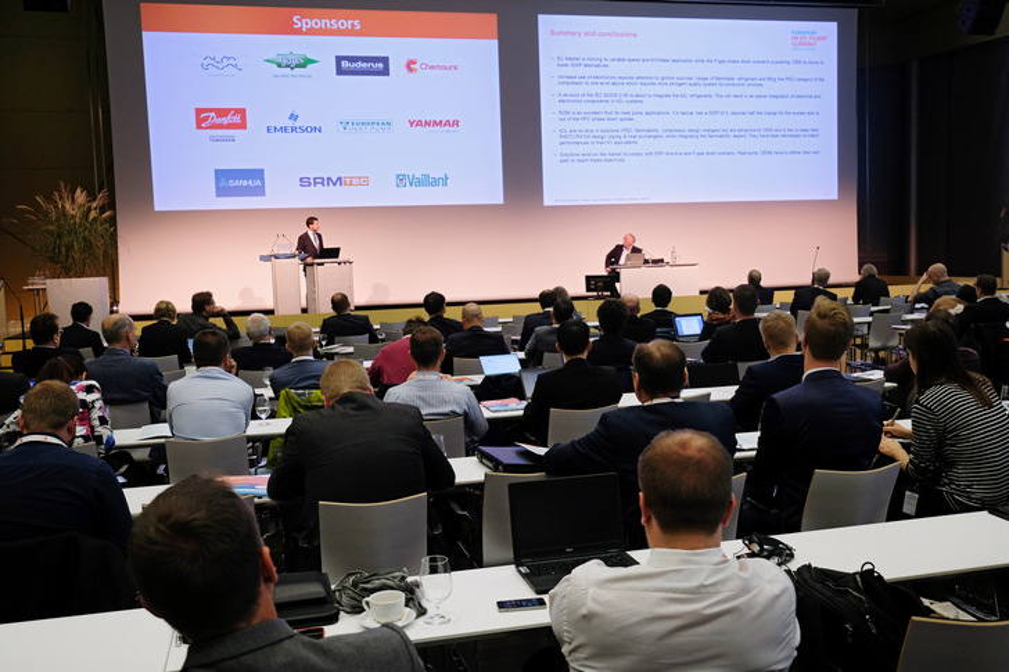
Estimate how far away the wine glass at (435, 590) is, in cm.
246.3
